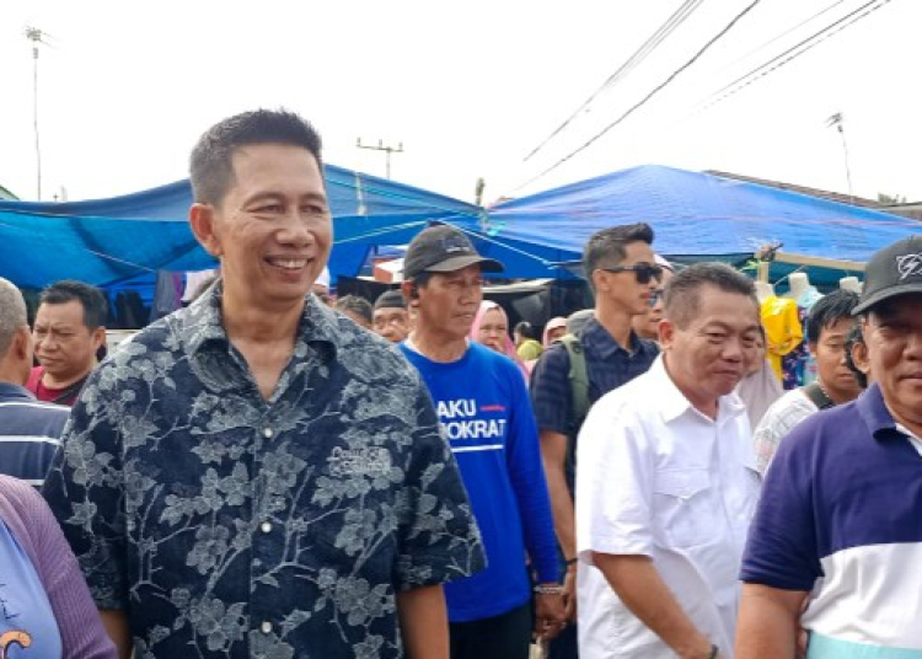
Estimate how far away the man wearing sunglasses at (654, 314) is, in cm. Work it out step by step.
Edge pixels: (663, 257), (643, 338)
Physical size ≈ 35.7 cm
Size in the image = √((663 − 643)² + (338 − 257)²) = 83 px
Focal length ≈ 930 px
Depth = focal length × physical size ÷ size in the image = 930 × 35.7 ÷ 83 = 400.0 cm
